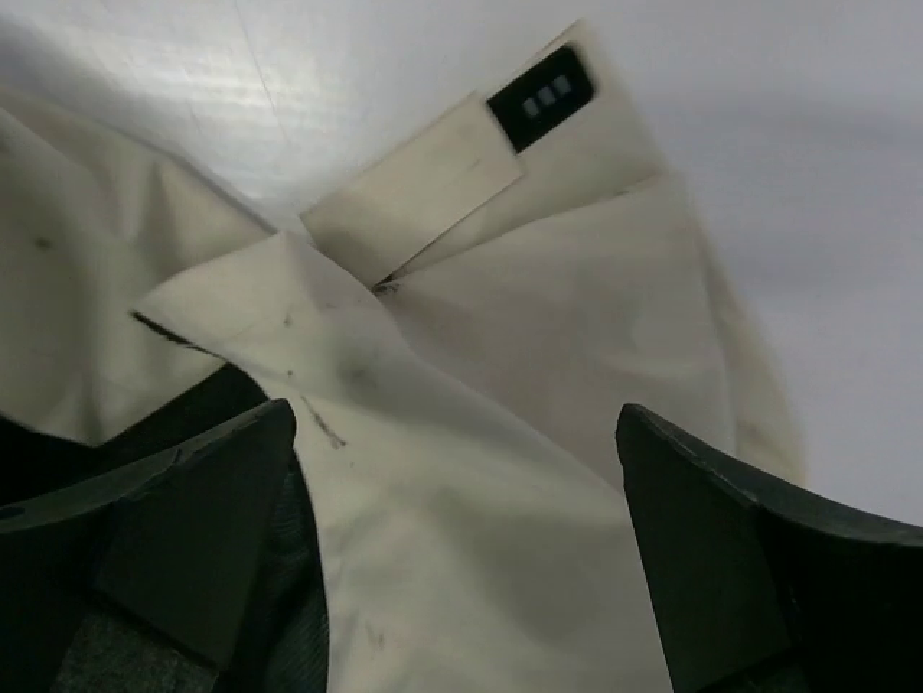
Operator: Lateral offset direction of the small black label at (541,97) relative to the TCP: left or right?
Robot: right
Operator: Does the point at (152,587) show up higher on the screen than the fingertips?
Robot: no
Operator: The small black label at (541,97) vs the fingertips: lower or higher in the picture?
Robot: higher
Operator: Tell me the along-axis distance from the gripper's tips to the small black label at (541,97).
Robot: 0.100 meters
